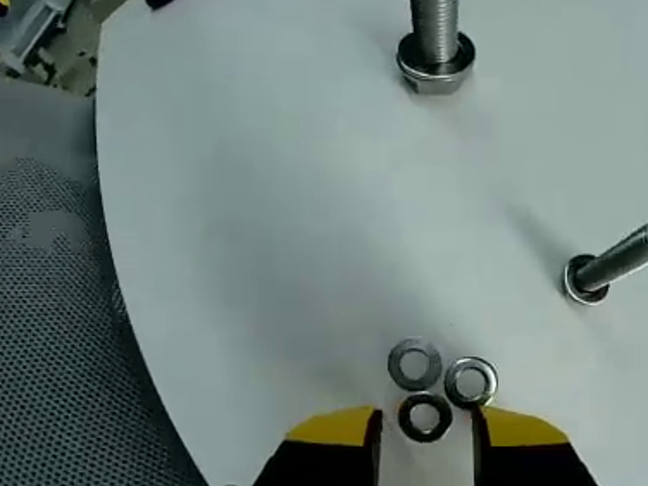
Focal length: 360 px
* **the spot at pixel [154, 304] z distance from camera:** 6.6 in
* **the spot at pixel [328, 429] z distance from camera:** 3.5 in
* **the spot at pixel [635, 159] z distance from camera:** 4.5 in
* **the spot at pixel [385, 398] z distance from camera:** 4.8 in
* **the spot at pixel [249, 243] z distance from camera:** 6.3 in
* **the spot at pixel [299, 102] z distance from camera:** 6.9 in
